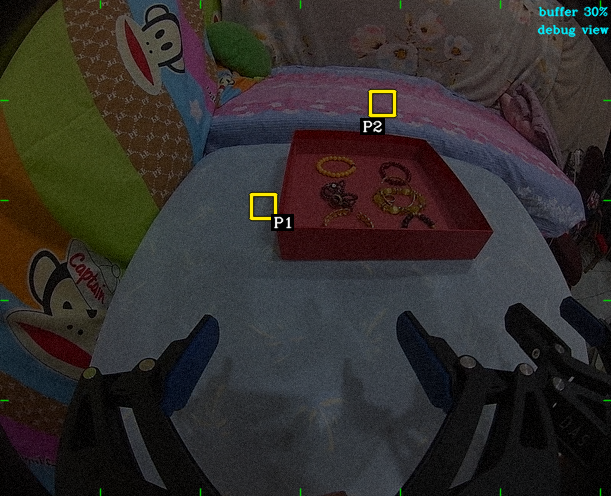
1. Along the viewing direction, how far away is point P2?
21.8 in
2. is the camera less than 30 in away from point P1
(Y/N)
Y
